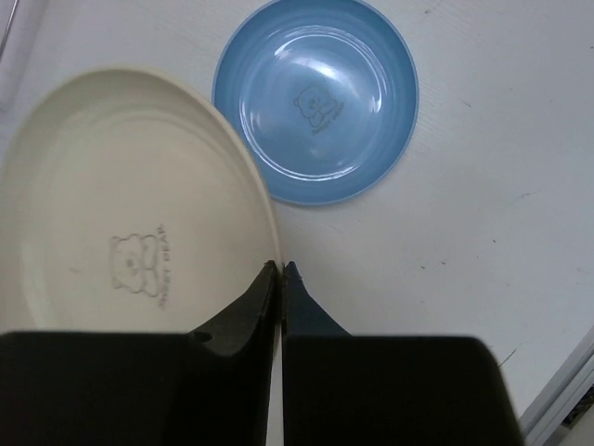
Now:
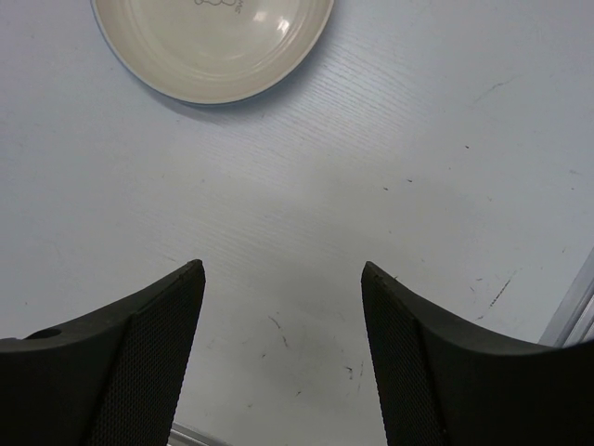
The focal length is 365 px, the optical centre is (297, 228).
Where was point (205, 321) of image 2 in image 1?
hidden
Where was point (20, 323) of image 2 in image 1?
hidden
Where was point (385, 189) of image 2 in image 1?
[423, 268]
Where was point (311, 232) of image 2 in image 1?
[358, 296]
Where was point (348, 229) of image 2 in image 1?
[389, 296]
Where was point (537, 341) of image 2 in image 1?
[536, 396]
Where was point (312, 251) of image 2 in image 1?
[357, 310]
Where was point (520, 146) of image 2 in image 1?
[538, 244]
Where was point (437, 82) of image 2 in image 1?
[476, 187]
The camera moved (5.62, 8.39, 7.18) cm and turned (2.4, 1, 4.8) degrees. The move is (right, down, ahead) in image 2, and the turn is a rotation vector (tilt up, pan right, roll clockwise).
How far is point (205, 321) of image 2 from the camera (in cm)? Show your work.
In image 1: hidden, so can't triangulate
Depth ≈ 35.3 cm
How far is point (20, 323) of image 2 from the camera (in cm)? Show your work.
In image 1: hidden, so can't triangulate
Depth ≈ 36.4 cm
